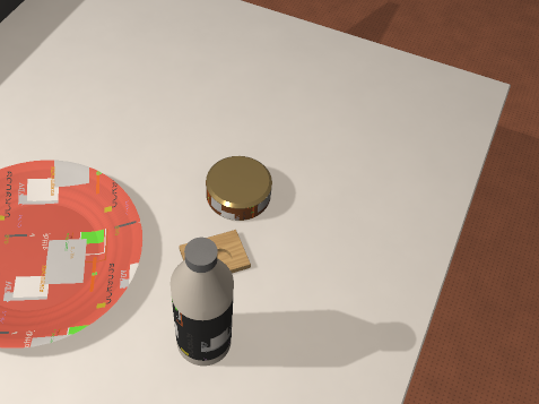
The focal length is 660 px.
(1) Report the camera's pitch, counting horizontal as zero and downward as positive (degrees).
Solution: 54
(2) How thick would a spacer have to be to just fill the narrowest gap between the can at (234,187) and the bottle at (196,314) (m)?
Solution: 0.134
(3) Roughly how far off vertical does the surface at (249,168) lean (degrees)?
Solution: 90
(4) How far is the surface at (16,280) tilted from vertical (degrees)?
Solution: 90
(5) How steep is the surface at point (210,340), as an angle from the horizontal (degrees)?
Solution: 90
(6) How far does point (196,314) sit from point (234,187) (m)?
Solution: 0.243
